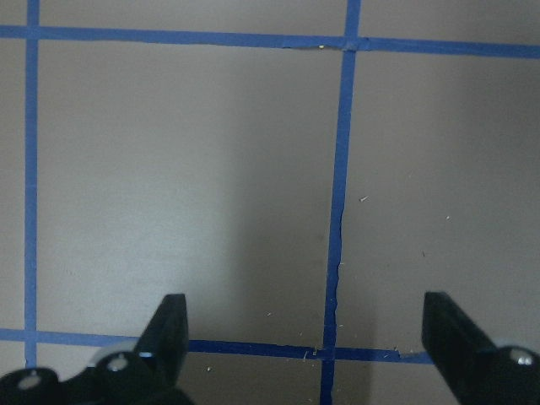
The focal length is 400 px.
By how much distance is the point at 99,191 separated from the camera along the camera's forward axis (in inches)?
12.07

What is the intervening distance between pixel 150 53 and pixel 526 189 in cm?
30.2

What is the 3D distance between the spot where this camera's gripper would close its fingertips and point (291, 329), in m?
0.16

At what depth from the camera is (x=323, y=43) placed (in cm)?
29.5

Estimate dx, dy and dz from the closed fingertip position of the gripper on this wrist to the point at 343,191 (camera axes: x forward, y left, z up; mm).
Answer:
(141, -40, 46)

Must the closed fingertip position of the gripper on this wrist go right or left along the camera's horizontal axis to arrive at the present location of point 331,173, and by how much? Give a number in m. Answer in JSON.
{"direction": "right", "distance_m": 0.030}

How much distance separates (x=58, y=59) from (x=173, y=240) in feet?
0.54

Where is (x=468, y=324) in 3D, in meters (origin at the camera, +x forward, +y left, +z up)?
(0.117, -0.057, -0.037)

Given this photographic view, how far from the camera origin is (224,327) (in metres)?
0.31

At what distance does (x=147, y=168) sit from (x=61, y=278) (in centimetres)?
11.2

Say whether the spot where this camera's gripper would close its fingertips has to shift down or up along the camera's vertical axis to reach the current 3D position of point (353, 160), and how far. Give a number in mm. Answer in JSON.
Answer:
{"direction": "up", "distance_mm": 69}

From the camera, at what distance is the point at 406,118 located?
296 mm

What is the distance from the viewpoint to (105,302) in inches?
12.26

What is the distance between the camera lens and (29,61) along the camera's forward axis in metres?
0.30

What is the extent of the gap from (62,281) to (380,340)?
0.25 meters

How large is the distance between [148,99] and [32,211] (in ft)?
0.42

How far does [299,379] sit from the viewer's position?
310 mm

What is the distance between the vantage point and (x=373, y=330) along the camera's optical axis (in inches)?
12.03

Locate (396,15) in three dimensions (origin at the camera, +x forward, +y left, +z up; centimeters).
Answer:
(29.2, -8.9, 13.8)

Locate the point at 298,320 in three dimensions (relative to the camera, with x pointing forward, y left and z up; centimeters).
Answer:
(30.7, -1.7, -9.3)

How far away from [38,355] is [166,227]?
0.489 feet

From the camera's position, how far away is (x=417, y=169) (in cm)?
29.8
